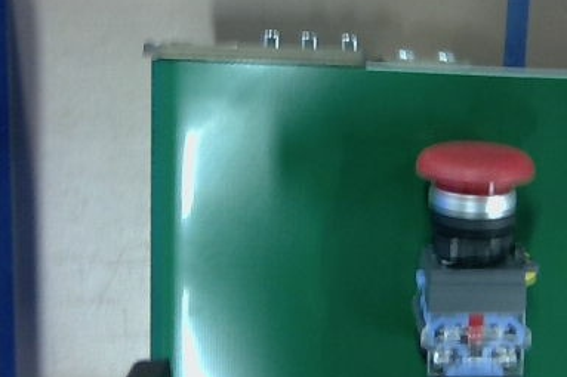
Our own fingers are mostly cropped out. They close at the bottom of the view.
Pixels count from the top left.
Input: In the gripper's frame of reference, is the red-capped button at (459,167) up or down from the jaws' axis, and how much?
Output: Up: 1.3 in.
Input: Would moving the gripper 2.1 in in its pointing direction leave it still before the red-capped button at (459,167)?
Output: Yep.
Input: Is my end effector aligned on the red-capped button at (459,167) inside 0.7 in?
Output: Nope.
